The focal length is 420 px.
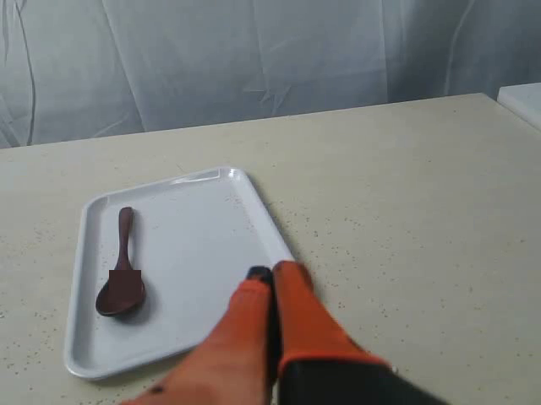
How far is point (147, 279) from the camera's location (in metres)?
0.394

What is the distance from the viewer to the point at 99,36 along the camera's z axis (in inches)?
28.69

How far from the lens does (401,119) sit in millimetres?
637

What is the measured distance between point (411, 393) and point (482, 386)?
27.3cm

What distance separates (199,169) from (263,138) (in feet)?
0.382

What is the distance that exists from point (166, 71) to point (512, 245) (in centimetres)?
61.7

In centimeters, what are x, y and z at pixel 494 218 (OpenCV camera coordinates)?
(22.8, 3.4, 42.4)

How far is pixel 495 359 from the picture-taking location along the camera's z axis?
0.974ft

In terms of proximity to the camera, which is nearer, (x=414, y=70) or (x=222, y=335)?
(x=222, y=335)

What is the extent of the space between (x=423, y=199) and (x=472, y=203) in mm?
48

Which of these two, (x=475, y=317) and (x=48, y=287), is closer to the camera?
(x=475, y=317)

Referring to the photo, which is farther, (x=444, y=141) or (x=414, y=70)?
(x=414, y=70)

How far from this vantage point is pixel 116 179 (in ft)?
1.850

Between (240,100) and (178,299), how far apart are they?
0.502 m

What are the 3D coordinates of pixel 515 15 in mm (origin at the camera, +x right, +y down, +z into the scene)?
(418, -288, 715)

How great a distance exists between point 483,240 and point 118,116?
0.672 metres

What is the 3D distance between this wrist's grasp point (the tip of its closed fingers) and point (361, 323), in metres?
0.237

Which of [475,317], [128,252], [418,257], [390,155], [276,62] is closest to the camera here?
[475,317]

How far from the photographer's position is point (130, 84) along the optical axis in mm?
778

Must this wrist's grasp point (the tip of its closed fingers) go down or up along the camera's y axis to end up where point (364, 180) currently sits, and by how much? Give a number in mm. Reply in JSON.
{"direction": "up", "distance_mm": 38}

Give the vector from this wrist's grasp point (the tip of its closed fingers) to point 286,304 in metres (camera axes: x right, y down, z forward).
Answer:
(0.002, -0.007, -0.027)

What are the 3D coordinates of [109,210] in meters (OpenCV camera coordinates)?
(-0.190, 0.031, 0.498)

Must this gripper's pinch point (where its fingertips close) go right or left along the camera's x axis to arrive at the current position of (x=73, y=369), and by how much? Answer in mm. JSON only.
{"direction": "left", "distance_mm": 145}

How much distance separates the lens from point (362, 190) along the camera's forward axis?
48.9 centimetres

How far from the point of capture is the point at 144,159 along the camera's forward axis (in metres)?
0.605

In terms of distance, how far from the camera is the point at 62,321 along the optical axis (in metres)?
0.363

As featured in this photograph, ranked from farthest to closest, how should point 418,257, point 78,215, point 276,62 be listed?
point 276,62
point 78,215
point 418,257
